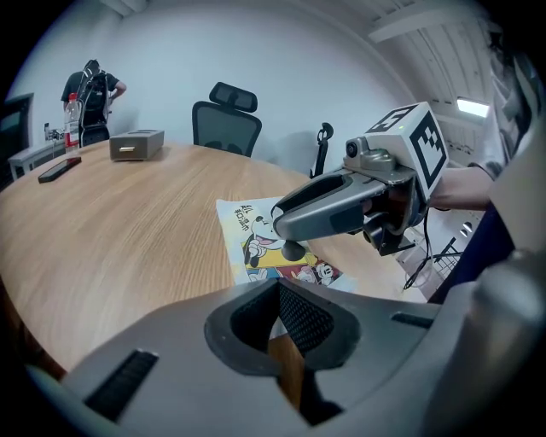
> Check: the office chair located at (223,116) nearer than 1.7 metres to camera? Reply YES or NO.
YES
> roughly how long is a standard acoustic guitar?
A full-size acoustic guitar is about 1 m long.
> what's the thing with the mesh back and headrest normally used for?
It's a chair, used for sitting on, usually at a desk or table.
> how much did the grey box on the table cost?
Can't tell the price from a photo
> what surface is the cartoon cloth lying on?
A light wooden tabletop
